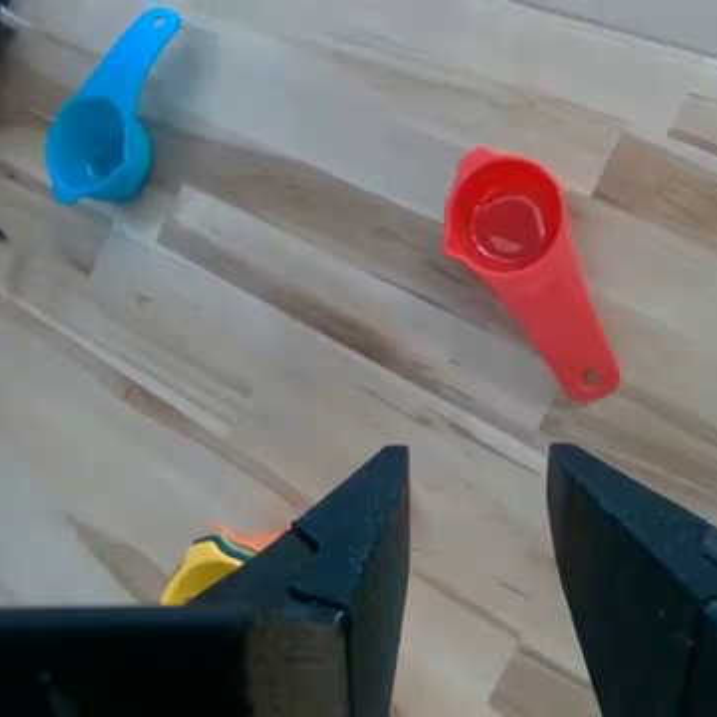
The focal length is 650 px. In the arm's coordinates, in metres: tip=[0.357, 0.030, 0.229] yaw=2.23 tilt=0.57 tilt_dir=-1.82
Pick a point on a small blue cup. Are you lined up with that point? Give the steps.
Small blue cup: pixel (96, 142)
Spot straight below the gripper: (615, 430)
Error right in the picture ≈ -0.322 m
Error up in the picture ≈ 0.185 m
Picture right, in the arm's axes = (cos(yaw), sin(yaw)) = (cos(2.23), sin(2.23)) = (-0.612, 0.790)
Picture up, in the arm's axes = (-sin(yaw), cos(yaw)) = (-0.790, -0.612)
Move = error right · picture right + error up · picture up = -0.322 · (-0.612, 0.790) + 0.185 · (-0.790, -0.612) = (0.051, -0.368) m
Target = tip + move = (0.357, 0.030) + (0.051, -0.368) = (0.408, -0.338) m
Length of the move = √(0.051² + (-0.368)²) = 0.372 m
Lined up (within 0.02 m)? 0.372 ≥ 0.02, so no
